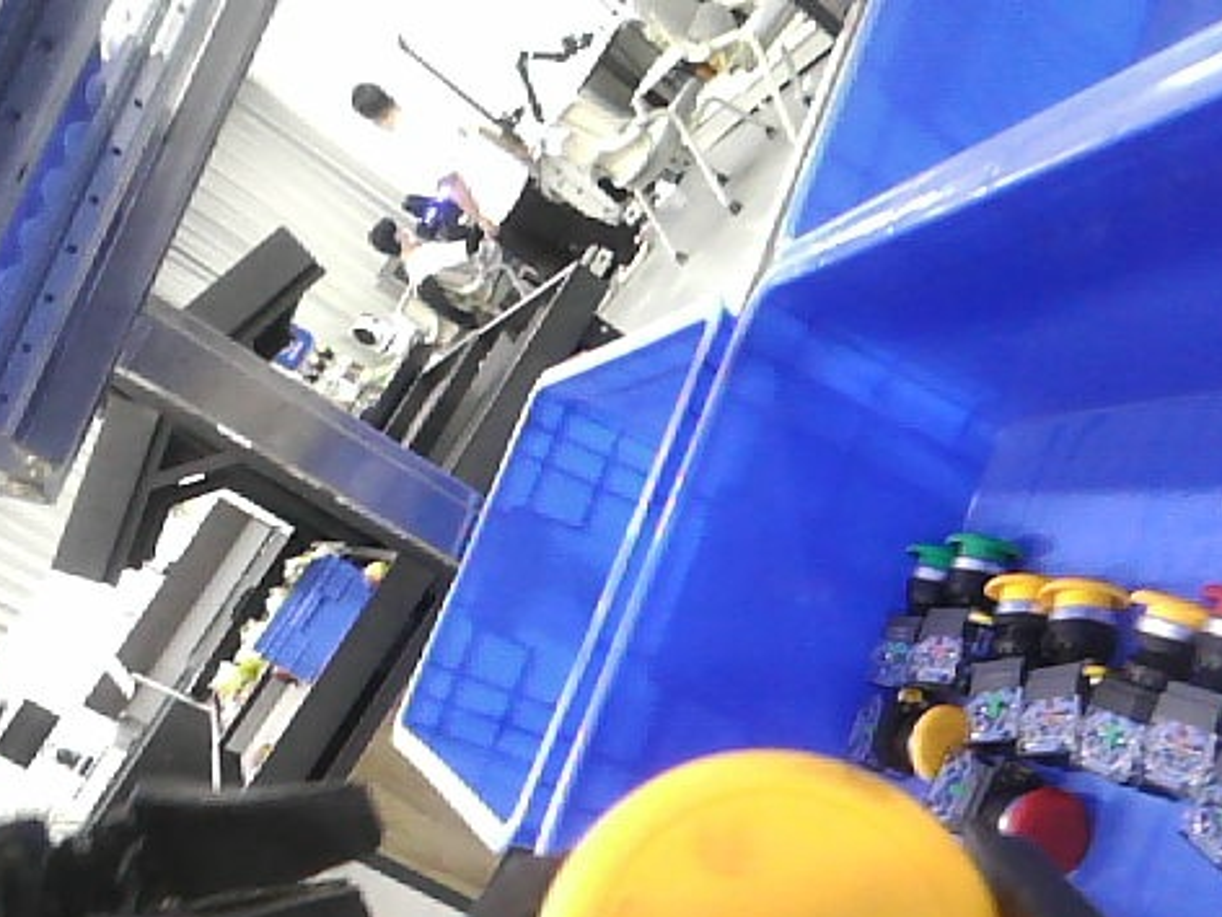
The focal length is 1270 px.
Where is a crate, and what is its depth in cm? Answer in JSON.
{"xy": [508, 667], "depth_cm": 103.5}
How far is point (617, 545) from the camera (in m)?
1.067
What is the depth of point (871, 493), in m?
0.666
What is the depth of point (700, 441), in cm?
62.9
